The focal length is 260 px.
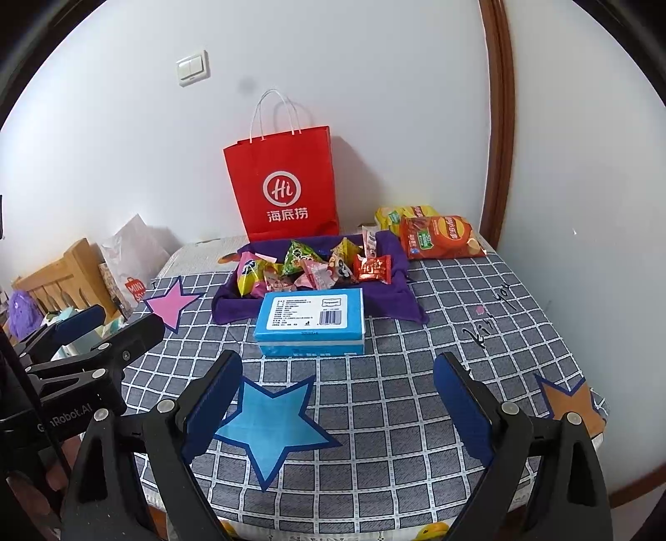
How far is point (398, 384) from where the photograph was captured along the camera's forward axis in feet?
1.059

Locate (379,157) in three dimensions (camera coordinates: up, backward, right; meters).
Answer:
(0.325, -0.598, 0.107)

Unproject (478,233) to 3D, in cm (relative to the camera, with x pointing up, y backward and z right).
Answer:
(13.3, -60.3, 37.4)

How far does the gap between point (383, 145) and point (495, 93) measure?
1.213 feet

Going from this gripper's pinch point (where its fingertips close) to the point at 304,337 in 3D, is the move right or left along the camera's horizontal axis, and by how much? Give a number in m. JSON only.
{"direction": "left", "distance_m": 0.047}

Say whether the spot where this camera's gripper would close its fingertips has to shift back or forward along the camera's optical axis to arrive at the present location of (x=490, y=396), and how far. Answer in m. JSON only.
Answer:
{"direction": "back", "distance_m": 0.055}

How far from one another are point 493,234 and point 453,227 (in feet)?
0.959

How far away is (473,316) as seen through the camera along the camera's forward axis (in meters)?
0.392

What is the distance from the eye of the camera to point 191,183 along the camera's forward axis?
1.964 ft

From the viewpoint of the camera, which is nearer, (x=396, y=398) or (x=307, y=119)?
(x=396, y=398)

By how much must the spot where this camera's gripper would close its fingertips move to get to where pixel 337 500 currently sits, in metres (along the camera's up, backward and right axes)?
(-0.201, -0.078, -0.001)

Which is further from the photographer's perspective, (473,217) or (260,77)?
(473,217)

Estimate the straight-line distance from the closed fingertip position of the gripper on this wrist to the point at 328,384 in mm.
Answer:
229

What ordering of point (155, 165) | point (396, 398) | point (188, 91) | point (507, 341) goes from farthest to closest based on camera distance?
point (155, 165)
point (188, 91)
point (507, 341)
point (396, 398)

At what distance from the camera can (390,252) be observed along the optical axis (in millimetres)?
509

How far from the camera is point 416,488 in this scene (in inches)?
8.15

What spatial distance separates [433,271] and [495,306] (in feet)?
0.486

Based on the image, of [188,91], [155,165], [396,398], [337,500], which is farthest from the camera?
[155,165]

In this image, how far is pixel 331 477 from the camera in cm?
23.0

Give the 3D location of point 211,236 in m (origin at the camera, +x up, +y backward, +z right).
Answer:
(0.144, -0.709, -0.387)

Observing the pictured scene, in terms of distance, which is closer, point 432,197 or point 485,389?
point 485,389

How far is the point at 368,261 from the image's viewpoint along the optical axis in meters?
0.483

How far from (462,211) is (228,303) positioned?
68.4cm

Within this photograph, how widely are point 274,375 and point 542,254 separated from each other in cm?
66.2

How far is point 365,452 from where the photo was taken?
25.0cm

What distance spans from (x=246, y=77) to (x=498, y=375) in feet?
2.576

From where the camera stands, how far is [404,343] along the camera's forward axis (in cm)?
37.3
